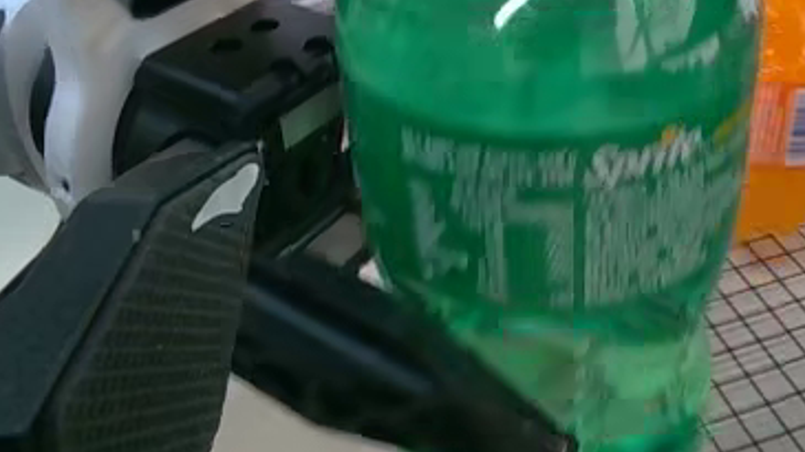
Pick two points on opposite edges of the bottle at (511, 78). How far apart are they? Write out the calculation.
Actual size: about 6.1 cm
Edge pixels: (345, 78), (753, 78)
Size in the image = 753 - 345 = 408 px
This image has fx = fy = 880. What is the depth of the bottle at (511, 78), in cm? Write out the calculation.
Depth = focal length * actual size / size in the image = 880 * 6.1 / 408 = 13.2 cm
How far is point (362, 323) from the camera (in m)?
0.13
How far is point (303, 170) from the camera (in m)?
0.17
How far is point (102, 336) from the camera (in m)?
0.06
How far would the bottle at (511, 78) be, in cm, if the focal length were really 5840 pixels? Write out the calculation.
Depth = focal length * actual size / size in the image = 5840 * 6.1 / 408 = 87.3 cm
